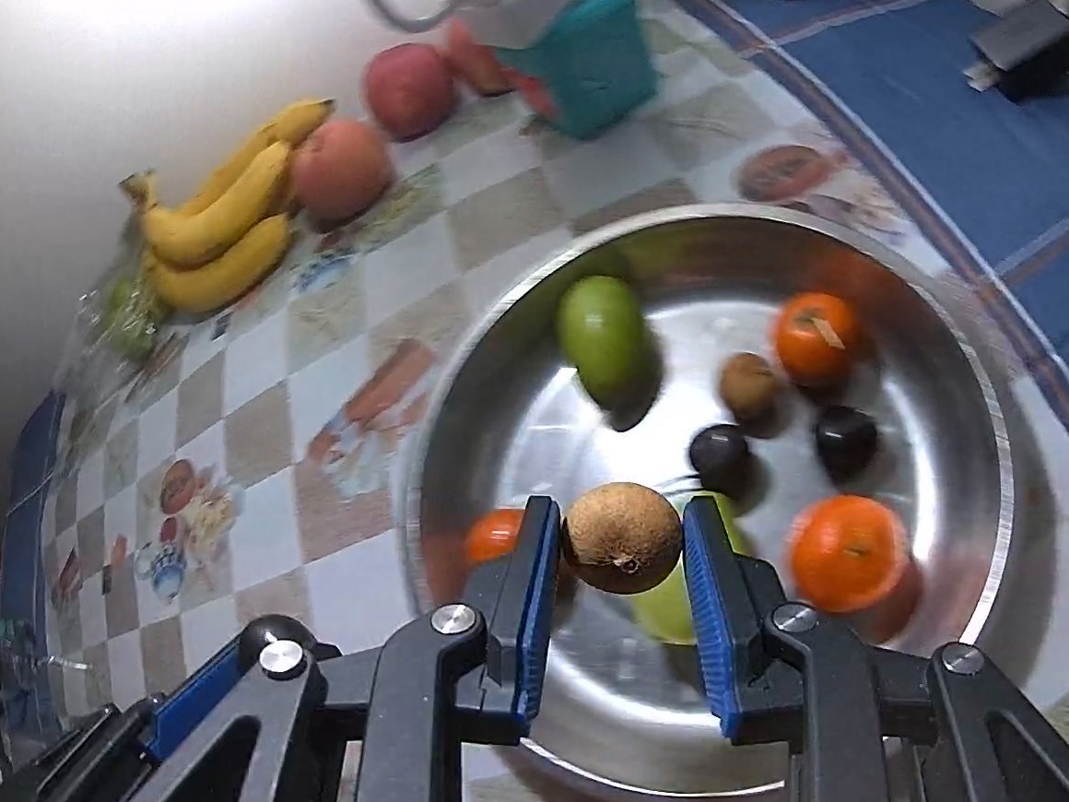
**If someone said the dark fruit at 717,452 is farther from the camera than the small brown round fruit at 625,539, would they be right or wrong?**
Right.

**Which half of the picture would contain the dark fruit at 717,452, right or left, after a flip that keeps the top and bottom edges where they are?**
Left.

